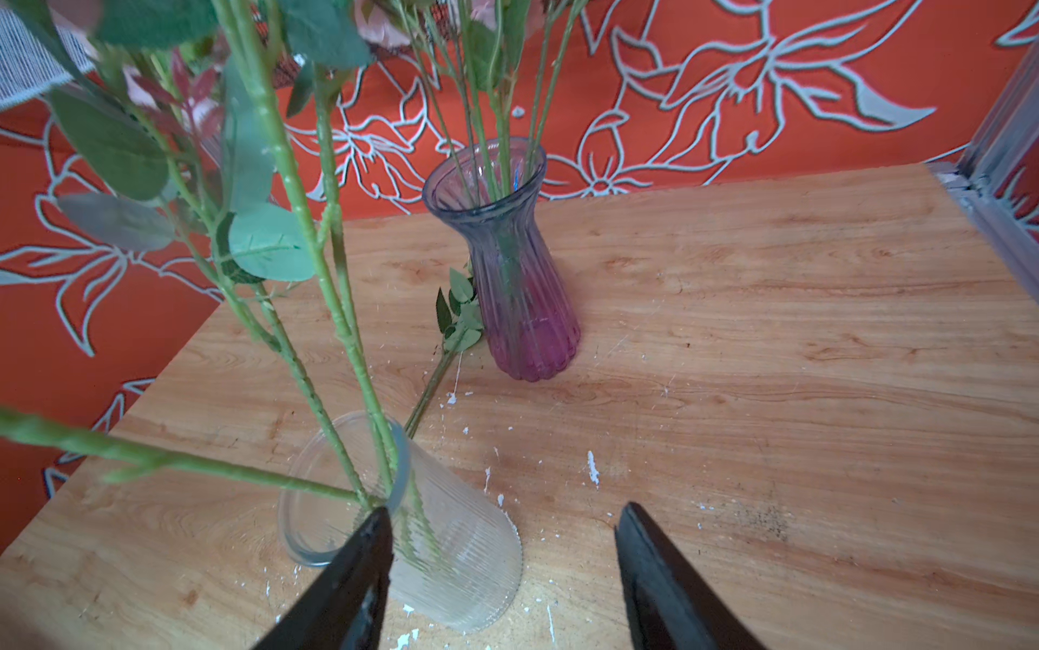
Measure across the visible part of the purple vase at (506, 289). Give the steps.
Actual size: about 22.2 cm
Opposite edges: (477, 145), (524, 379)
Size in the image = sqrt((524 - 477)^2 + (379 - 145)^2) = 239 px
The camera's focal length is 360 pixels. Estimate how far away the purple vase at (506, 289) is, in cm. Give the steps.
Distance from the camera = focal length * actual size / size in the image = 360 * 22.2 / 239 = 33.4 cm
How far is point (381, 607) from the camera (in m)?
0.085
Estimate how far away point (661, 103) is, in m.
0.504
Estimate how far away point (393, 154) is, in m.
0.671
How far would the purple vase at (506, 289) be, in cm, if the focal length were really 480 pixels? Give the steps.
Distance from the camera = focal length * actual size / size in the image = 480 * 22.2 / 239 = 44.6 cm
